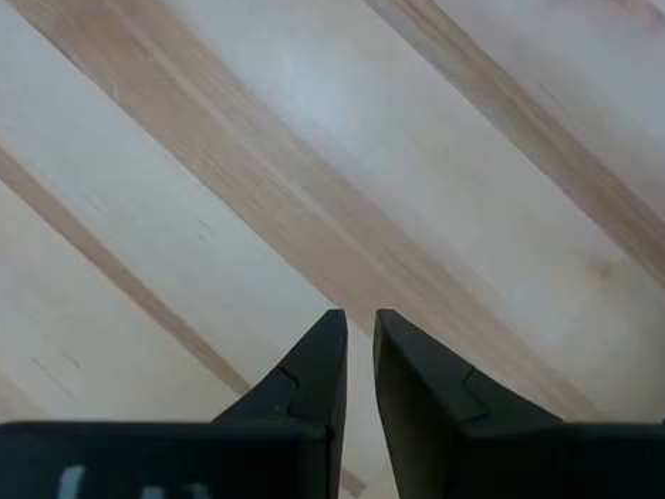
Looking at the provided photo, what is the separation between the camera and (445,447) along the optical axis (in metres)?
0.06

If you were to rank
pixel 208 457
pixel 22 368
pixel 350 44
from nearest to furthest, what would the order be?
pixel 208 457
pixel 22 368
pixel 350 44

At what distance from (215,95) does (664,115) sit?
0.569 feet

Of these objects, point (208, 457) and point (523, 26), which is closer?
point (208, 457)

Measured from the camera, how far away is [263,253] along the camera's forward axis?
0.16 meters

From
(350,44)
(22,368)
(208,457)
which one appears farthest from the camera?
(350,44)

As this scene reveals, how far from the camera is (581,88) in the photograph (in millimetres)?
179

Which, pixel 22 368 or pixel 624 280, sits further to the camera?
pixel 624 280

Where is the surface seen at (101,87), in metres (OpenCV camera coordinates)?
(-0.078, -0.054, 0.151)

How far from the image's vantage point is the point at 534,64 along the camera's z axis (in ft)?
0.58

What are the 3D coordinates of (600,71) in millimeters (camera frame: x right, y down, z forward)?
(104, -69, 181)

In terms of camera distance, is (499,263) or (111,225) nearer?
(111,225)

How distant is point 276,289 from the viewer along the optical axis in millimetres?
156

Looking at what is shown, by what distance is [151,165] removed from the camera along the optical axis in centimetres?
15.2

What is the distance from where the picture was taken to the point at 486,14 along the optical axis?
0.18 m

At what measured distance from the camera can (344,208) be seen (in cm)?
16.2

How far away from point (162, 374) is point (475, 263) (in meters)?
0.11

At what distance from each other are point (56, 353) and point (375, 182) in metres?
0.12

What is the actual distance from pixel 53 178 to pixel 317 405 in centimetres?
13.1

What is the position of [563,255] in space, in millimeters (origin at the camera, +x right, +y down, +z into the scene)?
(86, 2, 173)

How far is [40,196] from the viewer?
14.6 cm

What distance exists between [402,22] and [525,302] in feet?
0.37

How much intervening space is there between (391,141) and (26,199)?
0.12 meters
